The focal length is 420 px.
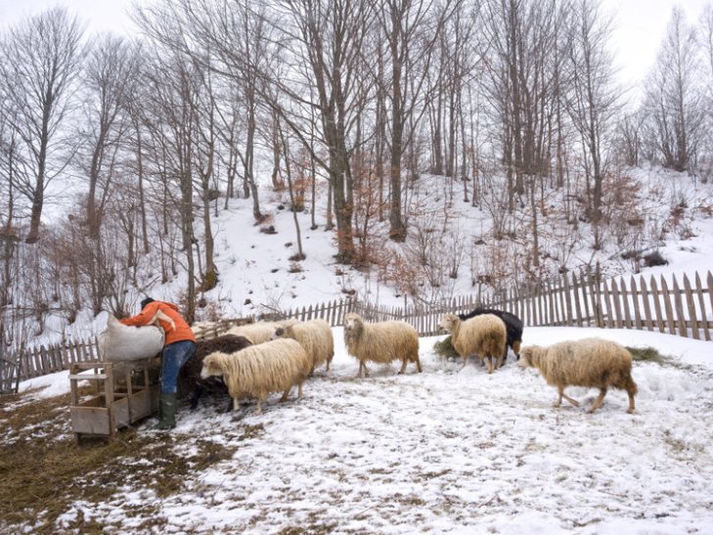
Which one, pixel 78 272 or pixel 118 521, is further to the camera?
pixel 78 272

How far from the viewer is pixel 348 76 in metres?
15.0

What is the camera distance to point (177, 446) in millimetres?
4988

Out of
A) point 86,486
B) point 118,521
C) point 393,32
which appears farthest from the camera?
point 393,32

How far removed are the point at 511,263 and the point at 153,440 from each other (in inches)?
672

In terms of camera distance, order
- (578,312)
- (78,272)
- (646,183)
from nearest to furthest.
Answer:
(578,312) → (78,272) → (646,183)

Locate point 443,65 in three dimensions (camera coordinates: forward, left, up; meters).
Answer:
(20.45, -4.21, 9.79)

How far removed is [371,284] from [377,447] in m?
15.0

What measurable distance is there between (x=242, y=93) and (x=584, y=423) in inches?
696

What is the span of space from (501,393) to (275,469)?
3.55 meters

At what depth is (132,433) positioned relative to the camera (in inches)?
216

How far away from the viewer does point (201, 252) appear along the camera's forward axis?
82.2 feet

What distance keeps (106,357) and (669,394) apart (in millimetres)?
7231

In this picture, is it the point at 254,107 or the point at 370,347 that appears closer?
the point at 370,347

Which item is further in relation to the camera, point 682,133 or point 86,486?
point 682,133

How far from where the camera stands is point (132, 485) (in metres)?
4.10

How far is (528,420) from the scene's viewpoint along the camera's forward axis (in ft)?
16.2

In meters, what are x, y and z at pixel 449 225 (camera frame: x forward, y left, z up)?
(23.00, -5.05, 2.29)

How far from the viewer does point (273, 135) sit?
17.9 m

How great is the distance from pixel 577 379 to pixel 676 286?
394 cm

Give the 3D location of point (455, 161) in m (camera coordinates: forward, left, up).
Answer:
(29.53, -6.89, 7.37)

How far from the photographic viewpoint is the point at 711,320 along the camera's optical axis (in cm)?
724

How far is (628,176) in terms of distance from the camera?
2305cm
